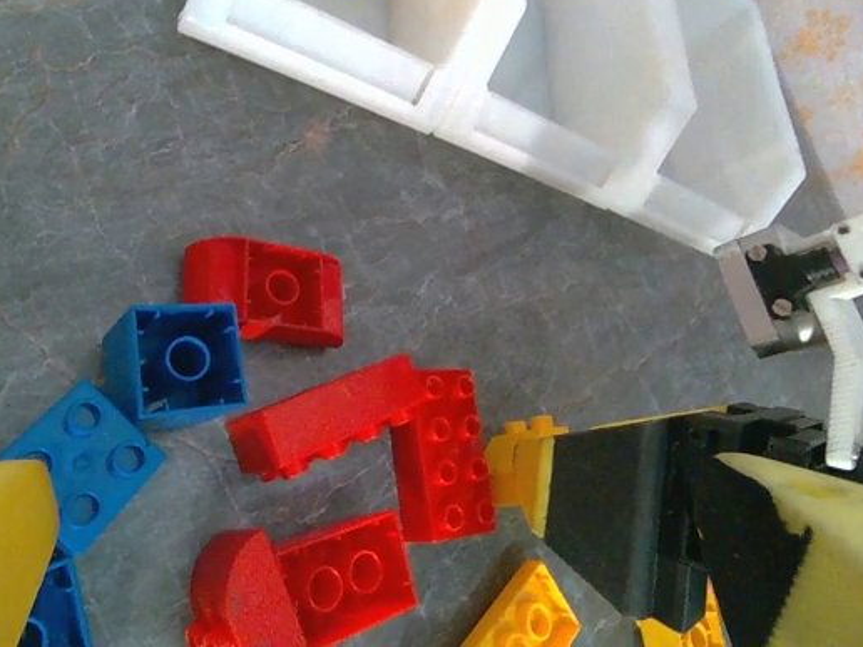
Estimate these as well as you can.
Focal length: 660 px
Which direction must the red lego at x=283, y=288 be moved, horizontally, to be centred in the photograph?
Right
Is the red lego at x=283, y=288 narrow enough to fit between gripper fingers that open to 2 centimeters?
No
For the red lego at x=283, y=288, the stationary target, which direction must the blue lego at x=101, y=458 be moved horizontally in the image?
Right
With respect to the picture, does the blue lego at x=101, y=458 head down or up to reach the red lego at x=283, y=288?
Up
